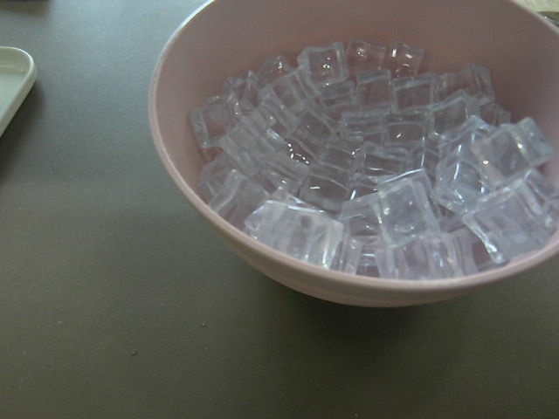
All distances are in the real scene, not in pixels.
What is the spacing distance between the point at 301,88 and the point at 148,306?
0.485ft

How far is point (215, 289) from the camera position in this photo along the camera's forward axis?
0.23 meters

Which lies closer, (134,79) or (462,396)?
(462,396)

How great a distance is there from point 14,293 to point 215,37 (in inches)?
7.13

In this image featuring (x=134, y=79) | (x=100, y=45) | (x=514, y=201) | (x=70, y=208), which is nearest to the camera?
(x=514, y=201)

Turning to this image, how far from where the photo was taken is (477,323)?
0.22 metres

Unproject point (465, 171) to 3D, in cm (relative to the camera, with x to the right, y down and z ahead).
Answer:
(8.4, -1.8, 18.3)

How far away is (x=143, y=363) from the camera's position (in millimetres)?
208

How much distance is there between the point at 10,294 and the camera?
22.9 cm

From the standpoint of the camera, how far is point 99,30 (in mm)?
360

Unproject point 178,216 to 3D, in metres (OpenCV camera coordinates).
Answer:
(-0.064, 0.003, 0.255)

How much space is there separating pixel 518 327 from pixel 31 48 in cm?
41.8

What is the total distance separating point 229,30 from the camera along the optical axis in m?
0.22

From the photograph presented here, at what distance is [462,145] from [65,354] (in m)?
0.22

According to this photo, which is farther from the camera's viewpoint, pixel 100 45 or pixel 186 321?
pixel 100 45

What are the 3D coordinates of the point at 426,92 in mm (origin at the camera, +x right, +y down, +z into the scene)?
(83, -67, 230)

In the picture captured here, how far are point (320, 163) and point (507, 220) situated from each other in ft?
0.31

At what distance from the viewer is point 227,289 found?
0.750ft

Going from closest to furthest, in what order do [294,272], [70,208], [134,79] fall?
[294,272] → [70,208] → [134,79]

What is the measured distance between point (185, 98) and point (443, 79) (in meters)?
0.14

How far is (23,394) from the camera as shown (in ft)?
0.66

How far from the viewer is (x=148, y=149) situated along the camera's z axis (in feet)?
0.94

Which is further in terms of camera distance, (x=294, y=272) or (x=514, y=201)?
(x=514, y=201)
